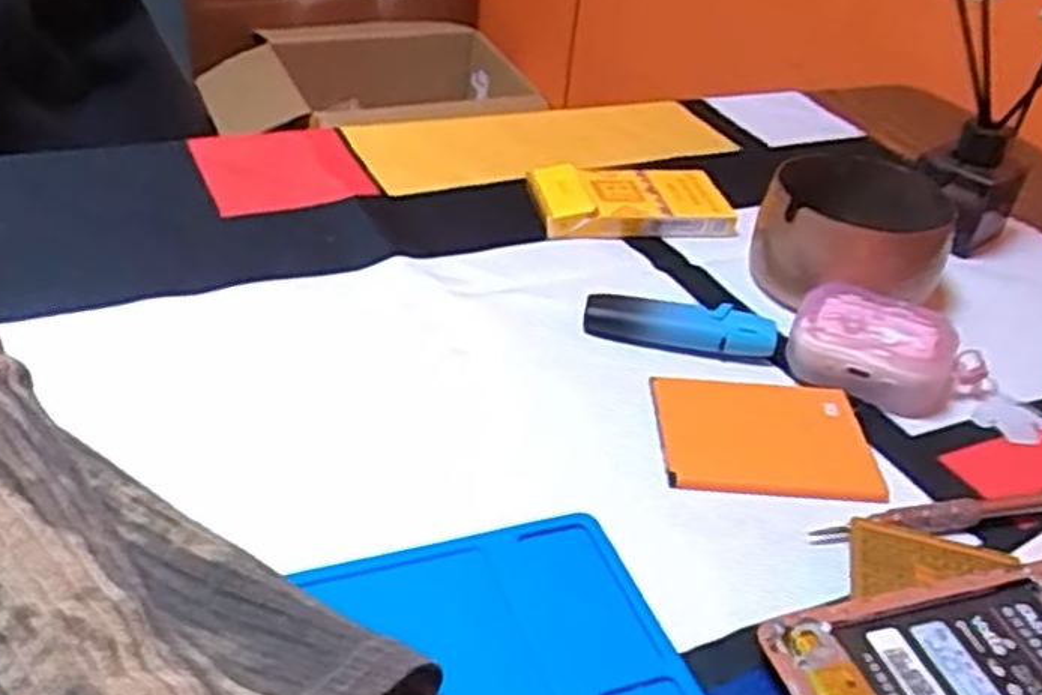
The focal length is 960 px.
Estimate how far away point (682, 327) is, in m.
0.417
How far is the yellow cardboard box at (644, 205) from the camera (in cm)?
51.8
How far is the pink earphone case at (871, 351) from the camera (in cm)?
41.2
